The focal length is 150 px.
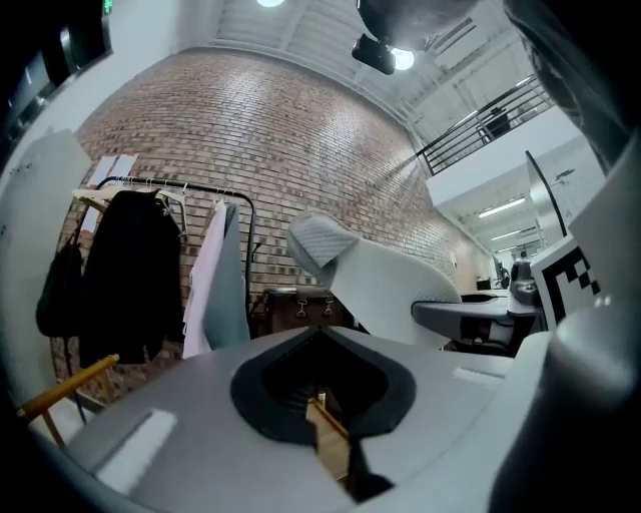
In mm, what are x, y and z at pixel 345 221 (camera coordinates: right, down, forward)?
(216, -274, 1275)

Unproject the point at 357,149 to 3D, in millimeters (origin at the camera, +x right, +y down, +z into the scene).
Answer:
(476, -1336, 1689)

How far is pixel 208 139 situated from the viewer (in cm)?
86.4

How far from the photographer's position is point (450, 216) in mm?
2744

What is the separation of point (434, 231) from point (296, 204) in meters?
2.39

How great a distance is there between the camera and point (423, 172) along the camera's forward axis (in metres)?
2.76

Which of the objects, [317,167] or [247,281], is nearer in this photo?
[247,281]

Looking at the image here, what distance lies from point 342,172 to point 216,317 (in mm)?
1554

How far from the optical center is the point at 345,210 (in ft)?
4.29

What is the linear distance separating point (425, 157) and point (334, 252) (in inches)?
164.63

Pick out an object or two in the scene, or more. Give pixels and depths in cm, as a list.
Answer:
- slipper (387, 286): 18.8 cm

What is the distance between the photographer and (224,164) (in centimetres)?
89.8

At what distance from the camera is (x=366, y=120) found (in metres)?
2.17

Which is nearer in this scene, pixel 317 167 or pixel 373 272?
pixel 373 272

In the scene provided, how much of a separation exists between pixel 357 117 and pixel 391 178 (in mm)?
1346

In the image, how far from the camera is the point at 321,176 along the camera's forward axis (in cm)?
127.5

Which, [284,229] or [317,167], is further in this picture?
[317,167]

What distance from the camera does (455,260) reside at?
2.53 m
